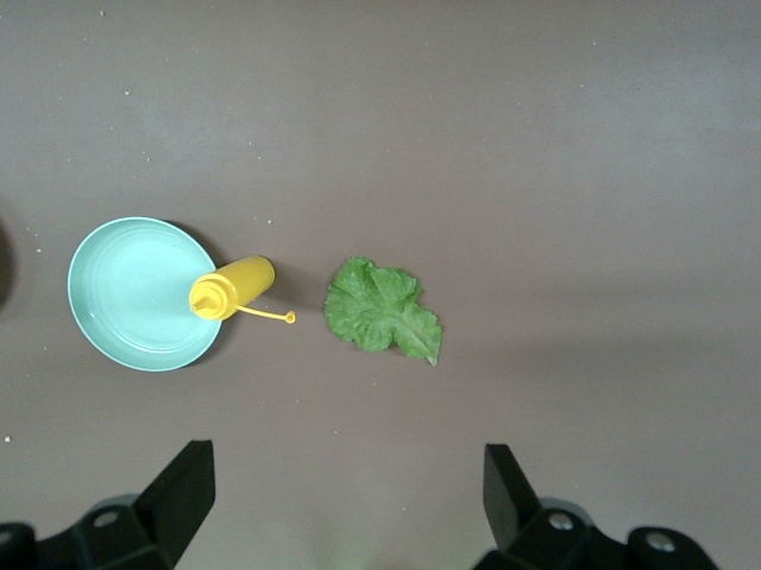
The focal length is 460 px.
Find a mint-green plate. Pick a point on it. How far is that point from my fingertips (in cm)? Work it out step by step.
Where the fingertips would meet: at (353, 454), depth ≈ 16.4 cm
Mint-green plate: at (136, 267), depth ≈ 58.2 cm
Forward = object depth − fingertip depth = 58.2 − 16.4 = 41.8 cm
Right of the fingertips ≈ -30.4 cm
Down from the fingertips ≈ -8.4 cm
Distance = √(forward² + right² + down²) = √(41.8² + (-30.4)² + (-8.4)²) = 52.4 cm
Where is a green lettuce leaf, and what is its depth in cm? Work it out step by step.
Position in the image: (373, 311)
Edges: (327, 296), (437, 318)
Apparent size = √((437 − 327)² + (318 − 296)²) = 112 px
Physical size ≈ 14.0 cm
Depth = focal length × physical size / apparent size = 460 × 14.0 / 112 = 57.5 cm
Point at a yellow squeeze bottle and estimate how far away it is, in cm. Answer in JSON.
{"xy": [220, 293], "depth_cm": 43.6}
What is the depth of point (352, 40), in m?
0.520
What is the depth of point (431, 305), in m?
0.582
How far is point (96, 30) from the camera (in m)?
0.528
